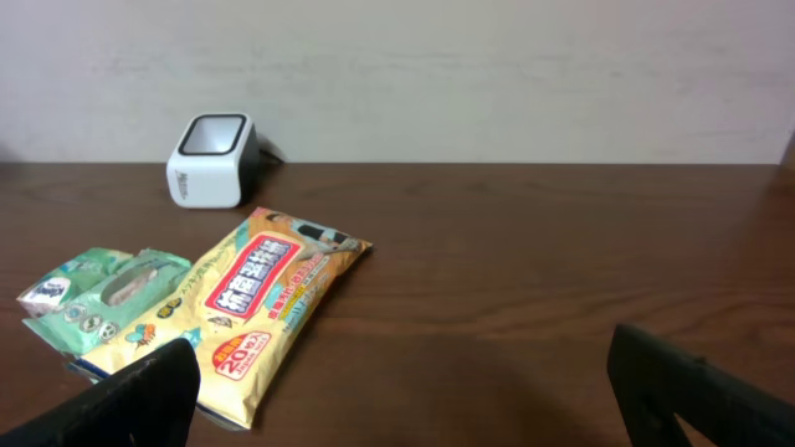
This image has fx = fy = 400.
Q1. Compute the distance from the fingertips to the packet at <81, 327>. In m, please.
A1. 0.306

